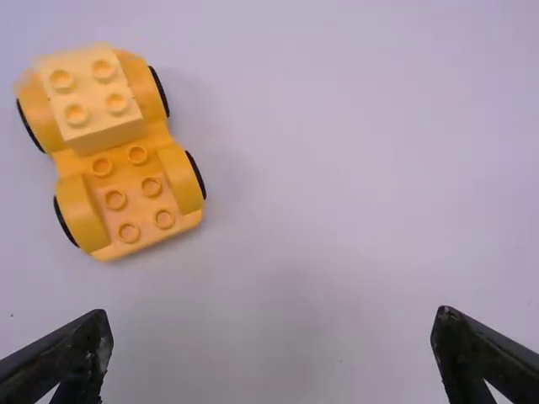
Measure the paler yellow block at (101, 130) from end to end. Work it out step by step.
Actual span: about 8.9 cm
Endpoints: (69, 52), (150, 246)
Span in pixels = sqrt((150 - 69)^2 + (246 - 52)^2) = 210 px
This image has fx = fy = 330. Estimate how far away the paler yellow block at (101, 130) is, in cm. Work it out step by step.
Distance from the camera = focal length * actual span / span in pixels = 330 * 8.9 / 210 = 14.0 cm
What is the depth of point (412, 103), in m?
0.225
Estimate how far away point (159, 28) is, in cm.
19.2
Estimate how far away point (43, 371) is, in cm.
6.8
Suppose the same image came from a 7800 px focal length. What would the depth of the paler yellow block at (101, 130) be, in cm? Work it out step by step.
Distance from the camera = focal length * actual span / span in pixels = 7800 * 8.9 / 210 = 330.6 cm
